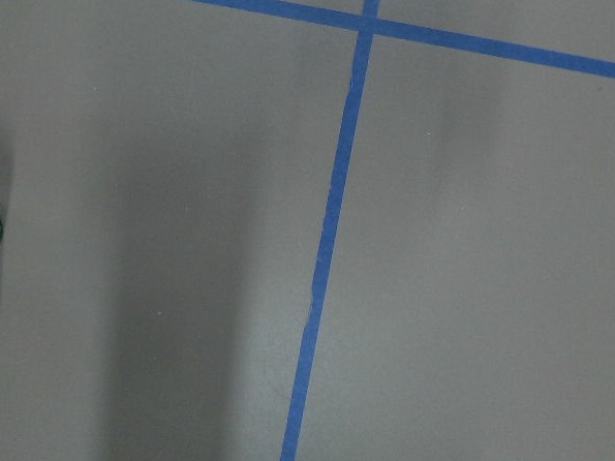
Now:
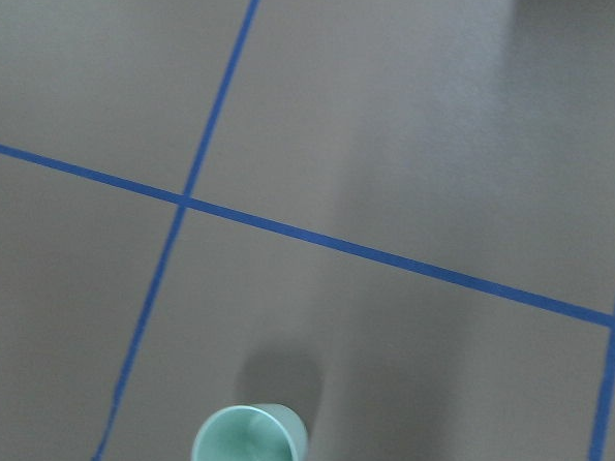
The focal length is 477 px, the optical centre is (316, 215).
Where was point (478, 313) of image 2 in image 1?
[179, 29]
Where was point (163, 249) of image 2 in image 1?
out of view
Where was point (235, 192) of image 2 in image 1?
out of view
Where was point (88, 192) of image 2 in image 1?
out of view
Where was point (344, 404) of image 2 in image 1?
[22, 170]
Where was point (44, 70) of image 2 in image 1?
out of view
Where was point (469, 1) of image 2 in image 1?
out of view
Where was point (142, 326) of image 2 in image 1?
out of view
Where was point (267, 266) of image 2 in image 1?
out of view
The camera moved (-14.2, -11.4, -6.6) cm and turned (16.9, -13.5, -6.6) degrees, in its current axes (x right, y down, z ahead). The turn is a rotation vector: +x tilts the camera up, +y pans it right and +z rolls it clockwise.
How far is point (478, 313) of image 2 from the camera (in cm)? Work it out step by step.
Match in image 1: (179, 29)
Lens distortion: small
With the camera's turn undone = (179, 29) rotated by (-16.9, 13.5, 6.6) degrees = (313, 175)
Disparity in x = 313 - 478 = -165 px
Pixels from centre = 313 - 316 = -3 px
Depth = (focal length * move right - pixels from centre * move ahead) / disparity = (477 * (-14.2) - (-3) * (-6.6)) / (-165) = (-6773.4 - 19.8) / (-165) = -6793.2 / (-165) = 41.2 cm
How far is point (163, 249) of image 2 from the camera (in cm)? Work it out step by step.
Match in image 1: out of view, so can't triangulate
Depth by eye ≈ 48.9 cm
